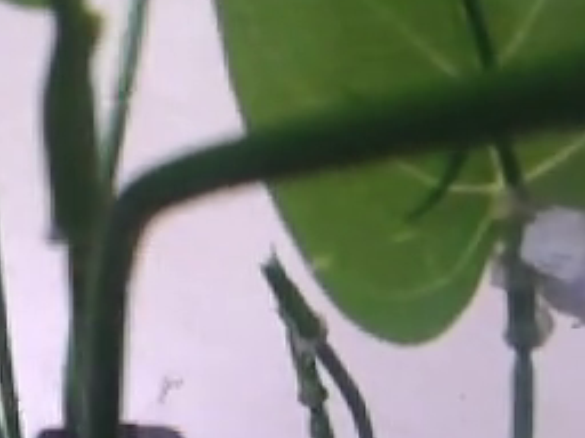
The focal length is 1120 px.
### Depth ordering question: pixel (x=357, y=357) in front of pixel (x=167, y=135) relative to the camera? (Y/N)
Y

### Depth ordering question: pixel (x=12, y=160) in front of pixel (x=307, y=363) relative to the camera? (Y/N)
N

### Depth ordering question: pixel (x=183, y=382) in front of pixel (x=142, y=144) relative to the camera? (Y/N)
Y

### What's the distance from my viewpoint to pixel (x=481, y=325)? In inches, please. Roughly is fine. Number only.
16

